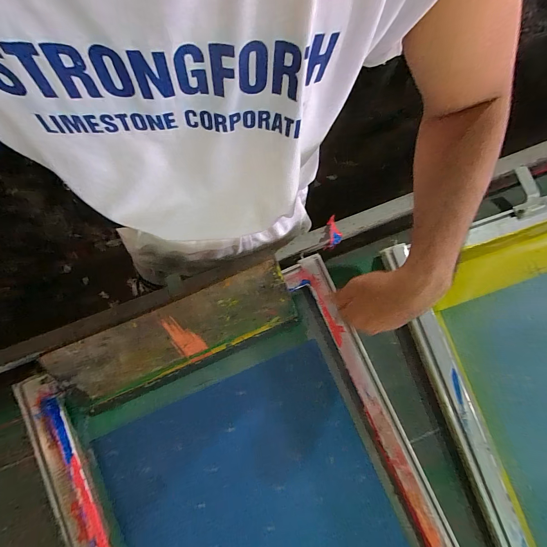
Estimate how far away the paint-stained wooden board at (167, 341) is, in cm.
45.1
